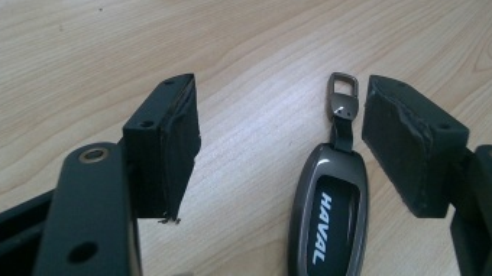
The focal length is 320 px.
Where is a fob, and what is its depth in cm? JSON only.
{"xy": [326, 242], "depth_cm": 16.5}
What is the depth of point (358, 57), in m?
0.255
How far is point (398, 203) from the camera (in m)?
0.194
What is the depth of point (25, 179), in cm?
17.1
